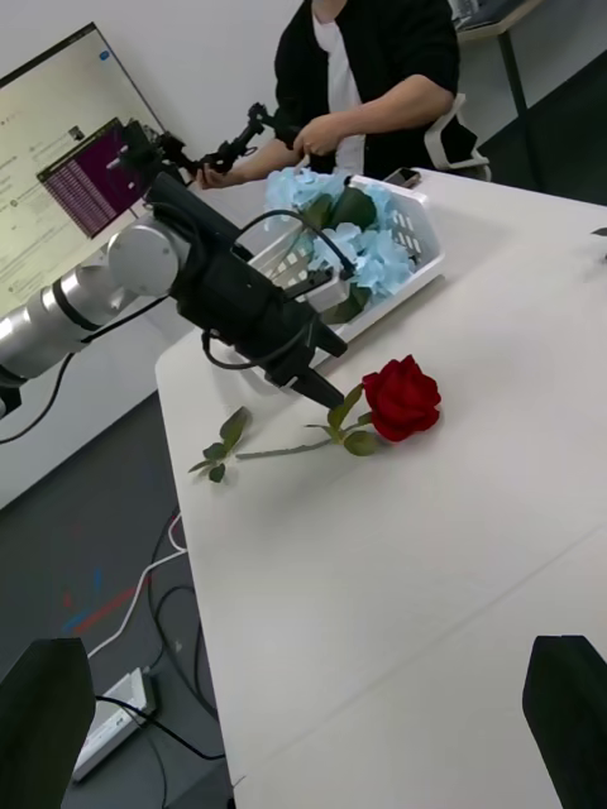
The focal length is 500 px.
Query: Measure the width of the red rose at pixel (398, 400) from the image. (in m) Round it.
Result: 0.08 m
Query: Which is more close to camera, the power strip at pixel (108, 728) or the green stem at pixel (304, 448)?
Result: The green stem
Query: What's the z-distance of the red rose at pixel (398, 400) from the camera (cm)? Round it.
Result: 57 cm
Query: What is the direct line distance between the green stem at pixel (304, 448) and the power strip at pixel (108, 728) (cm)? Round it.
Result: 126 cm
